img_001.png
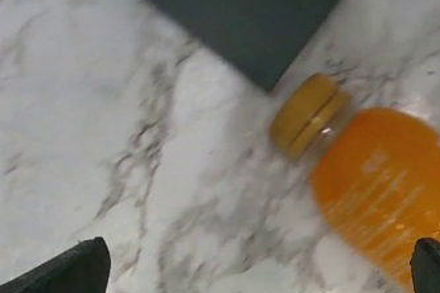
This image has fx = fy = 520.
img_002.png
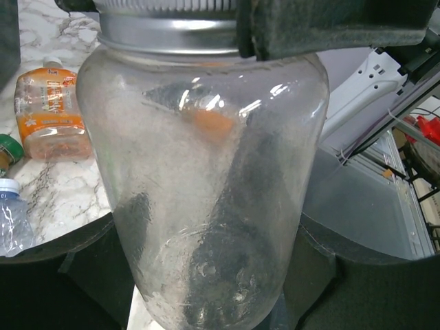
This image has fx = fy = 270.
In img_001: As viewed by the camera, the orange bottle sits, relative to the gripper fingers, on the right.
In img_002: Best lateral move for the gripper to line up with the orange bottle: left.
